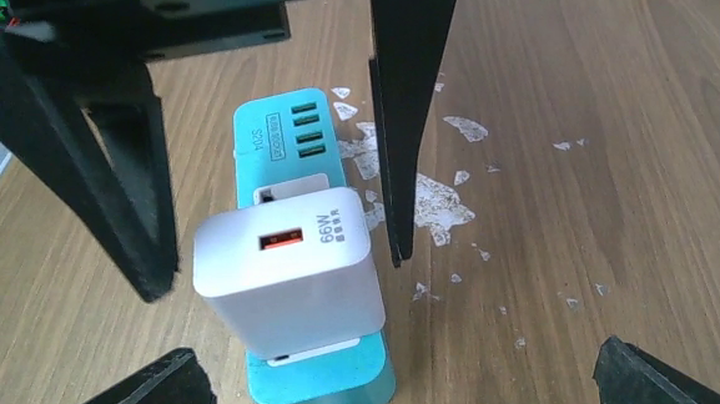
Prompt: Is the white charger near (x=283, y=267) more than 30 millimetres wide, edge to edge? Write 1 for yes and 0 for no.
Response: 1

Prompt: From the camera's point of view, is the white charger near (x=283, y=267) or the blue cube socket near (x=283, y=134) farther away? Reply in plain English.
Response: The blue cube socket is further.

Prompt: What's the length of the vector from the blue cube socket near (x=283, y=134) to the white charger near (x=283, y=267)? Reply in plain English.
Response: Best guess: 117 millimetres.

